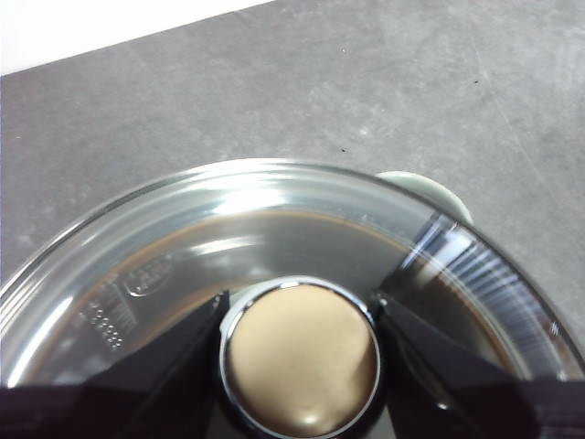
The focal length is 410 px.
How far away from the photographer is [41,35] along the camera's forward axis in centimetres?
45.0

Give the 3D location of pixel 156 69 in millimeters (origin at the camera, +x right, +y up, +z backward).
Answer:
(-163, 172, -478)

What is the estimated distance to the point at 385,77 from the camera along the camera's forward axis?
0.51 meters

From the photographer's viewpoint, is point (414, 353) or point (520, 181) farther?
point (520, 181)

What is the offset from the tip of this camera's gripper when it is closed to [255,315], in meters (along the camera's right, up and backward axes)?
(-0.011, 0.003, 0.030)

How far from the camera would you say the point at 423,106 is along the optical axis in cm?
48.2

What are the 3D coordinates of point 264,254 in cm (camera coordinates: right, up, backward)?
(-1.6, -1.6, -18.9)

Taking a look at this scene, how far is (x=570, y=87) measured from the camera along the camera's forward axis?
0.53 metres

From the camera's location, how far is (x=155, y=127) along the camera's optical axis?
422 millimetres

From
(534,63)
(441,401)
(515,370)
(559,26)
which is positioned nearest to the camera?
(441,401)

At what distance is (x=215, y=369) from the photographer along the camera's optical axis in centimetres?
10.5

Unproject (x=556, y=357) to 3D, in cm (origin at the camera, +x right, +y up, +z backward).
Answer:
(9.7, -5.2, -15.8)

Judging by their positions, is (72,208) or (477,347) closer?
(477,347)

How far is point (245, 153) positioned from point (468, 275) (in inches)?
11.09

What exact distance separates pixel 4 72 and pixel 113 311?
422 mm

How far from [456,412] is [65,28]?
0.54 metres

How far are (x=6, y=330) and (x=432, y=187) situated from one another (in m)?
0.22

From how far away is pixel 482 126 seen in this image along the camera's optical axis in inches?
18.47

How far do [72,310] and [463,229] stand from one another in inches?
6.56

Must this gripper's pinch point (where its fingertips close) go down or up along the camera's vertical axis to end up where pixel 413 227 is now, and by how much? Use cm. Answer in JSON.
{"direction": "up", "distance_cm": 2.4}

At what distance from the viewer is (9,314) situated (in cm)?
16.0

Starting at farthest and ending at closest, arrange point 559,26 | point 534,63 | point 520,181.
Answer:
point 559,26 → point 534,63 → point 520,181

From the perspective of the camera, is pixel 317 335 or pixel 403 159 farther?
pixel 403 159

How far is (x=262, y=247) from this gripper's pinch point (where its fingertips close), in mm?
60

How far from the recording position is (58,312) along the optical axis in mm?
165

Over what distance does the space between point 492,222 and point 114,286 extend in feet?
1.10

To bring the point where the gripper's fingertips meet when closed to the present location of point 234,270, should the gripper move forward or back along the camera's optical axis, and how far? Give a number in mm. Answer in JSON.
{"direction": "forward", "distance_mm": 54}
